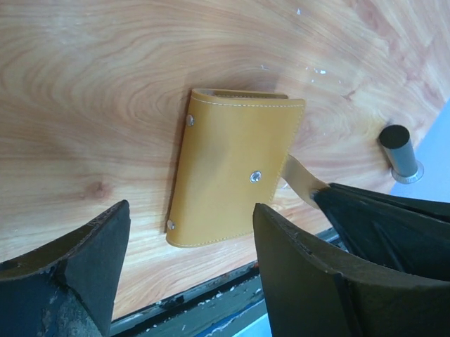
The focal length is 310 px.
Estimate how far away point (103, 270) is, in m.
0.103
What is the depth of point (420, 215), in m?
0.168
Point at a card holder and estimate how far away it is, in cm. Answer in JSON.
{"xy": [243, 123], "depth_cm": 16.9}
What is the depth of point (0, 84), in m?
0.105
